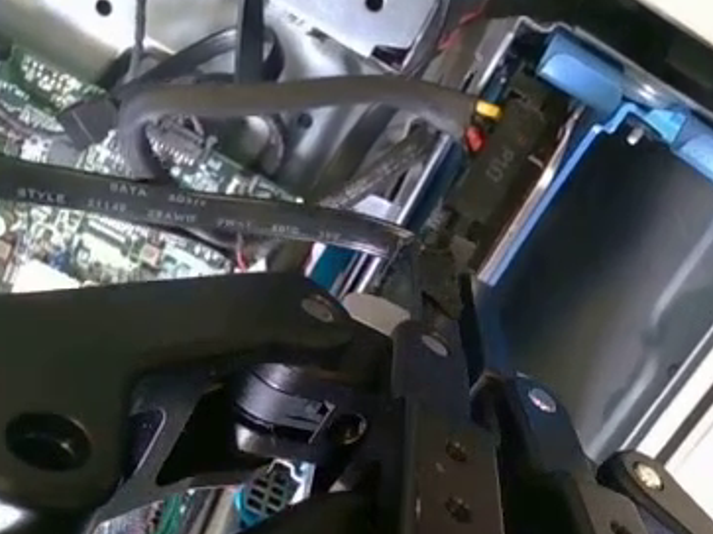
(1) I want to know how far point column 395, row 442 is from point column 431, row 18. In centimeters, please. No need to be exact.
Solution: approximately 14 cm
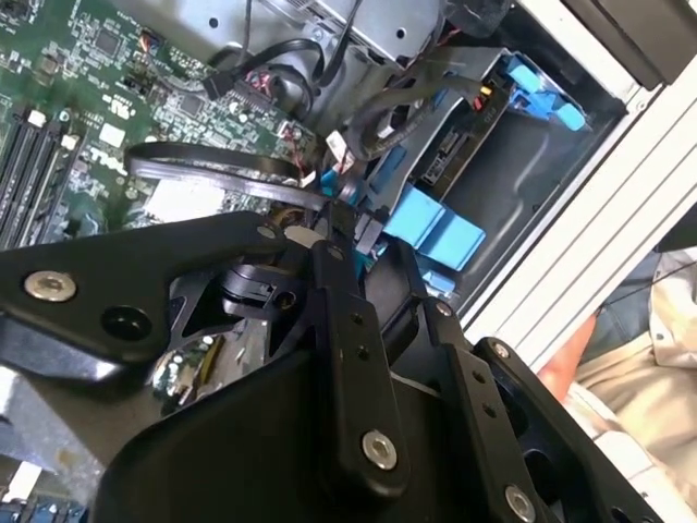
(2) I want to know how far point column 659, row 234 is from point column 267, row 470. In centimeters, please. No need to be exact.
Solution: approximately 53 cm
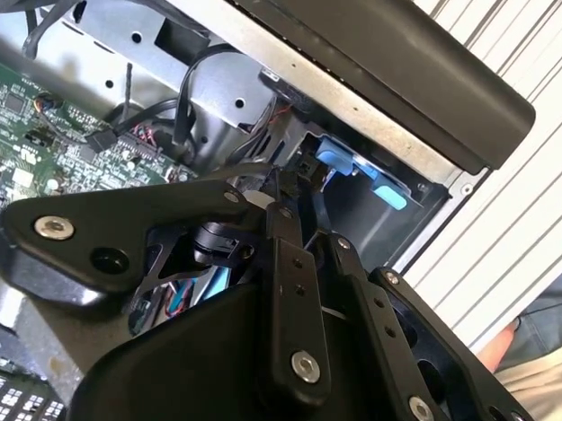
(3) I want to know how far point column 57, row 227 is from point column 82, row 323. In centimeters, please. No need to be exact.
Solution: approximately 2 cm
